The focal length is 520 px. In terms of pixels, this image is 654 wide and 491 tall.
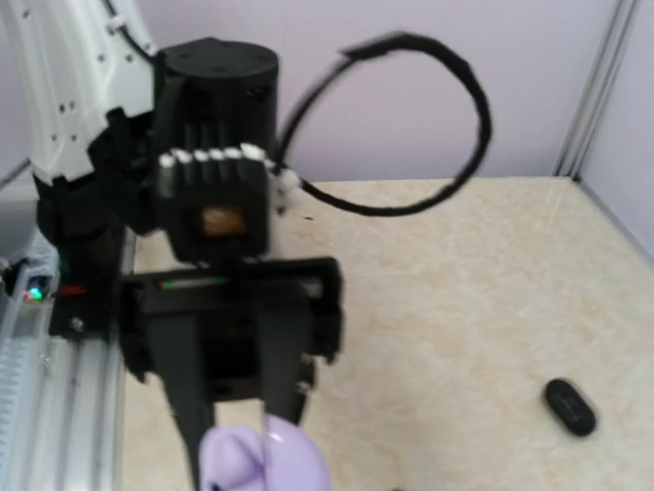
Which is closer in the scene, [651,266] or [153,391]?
[153,391]

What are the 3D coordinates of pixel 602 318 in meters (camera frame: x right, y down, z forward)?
(0.346, 0.089, 0.593)

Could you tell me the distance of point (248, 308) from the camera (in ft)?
0.677

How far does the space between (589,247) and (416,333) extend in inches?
13.40

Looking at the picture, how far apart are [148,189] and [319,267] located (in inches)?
5.13

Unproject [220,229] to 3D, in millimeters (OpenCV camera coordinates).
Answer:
(-33, -5, 167)

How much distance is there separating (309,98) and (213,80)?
0.247 feet

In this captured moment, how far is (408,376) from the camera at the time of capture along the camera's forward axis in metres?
0.504

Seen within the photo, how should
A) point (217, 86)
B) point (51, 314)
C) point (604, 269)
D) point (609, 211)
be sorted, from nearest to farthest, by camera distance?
point (217, 86), point (51, 314), point (604, 269), point (609, 211)

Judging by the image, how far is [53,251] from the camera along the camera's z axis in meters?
0.594

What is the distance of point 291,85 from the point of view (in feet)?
2.351

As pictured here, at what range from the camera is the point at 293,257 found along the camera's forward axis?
0.627 metres

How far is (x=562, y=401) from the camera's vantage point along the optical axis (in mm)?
466

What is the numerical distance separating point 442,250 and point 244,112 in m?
0.475

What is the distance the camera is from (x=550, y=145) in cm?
88.6

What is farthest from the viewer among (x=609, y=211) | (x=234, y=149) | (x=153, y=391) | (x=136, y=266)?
(x=609, y=211)

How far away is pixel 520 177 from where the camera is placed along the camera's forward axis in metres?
0.918

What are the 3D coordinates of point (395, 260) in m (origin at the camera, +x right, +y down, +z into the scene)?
(0.092, 0.018, 0.643)

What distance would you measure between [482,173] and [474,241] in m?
0.252

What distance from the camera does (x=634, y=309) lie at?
61.0 centimetres

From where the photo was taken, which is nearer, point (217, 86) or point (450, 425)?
point (217, 86)

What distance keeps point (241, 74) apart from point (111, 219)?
1.075ft

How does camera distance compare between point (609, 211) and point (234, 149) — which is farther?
point (609, 211)
